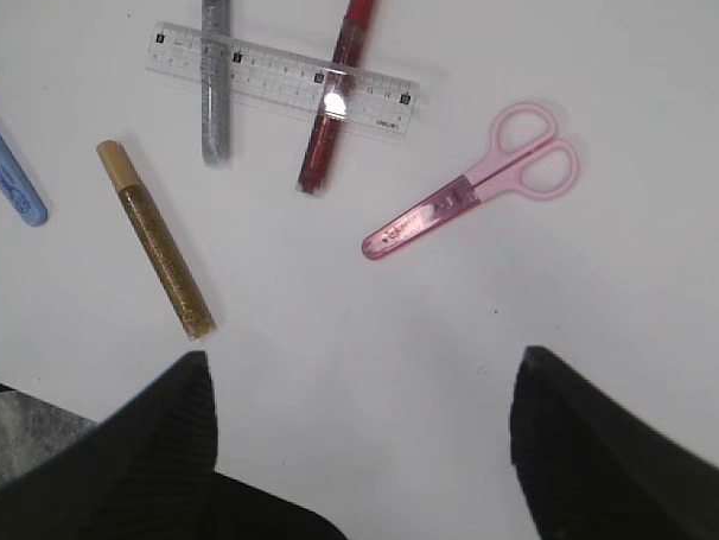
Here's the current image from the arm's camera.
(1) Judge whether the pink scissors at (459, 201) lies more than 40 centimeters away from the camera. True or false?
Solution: False.
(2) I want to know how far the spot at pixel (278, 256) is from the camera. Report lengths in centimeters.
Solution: 33.7 centimeters.
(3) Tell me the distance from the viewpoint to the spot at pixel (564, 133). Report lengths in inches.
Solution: 11.9 inches.
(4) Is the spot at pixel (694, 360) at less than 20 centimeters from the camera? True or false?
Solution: False.
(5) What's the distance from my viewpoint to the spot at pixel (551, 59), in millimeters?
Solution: 304 millimeters.
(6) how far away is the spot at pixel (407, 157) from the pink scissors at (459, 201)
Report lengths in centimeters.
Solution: 3.9 centimeters.
